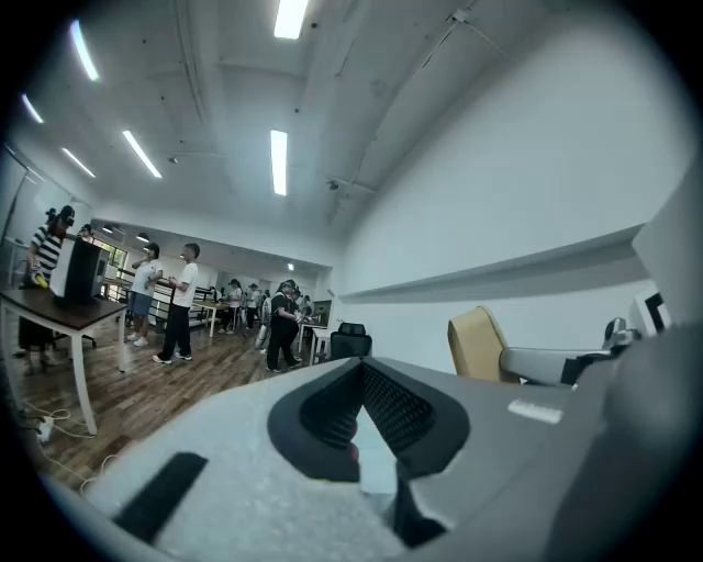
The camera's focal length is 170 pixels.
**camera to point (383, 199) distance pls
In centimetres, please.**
217.0 cm.

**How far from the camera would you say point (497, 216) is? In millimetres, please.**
683 mm.

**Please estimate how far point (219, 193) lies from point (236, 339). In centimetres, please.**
362.0 cm.

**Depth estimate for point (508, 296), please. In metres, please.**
0.705 m.

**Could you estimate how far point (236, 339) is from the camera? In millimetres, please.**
3570 mm.

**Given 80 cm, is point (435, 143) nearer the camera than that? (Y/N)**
N.

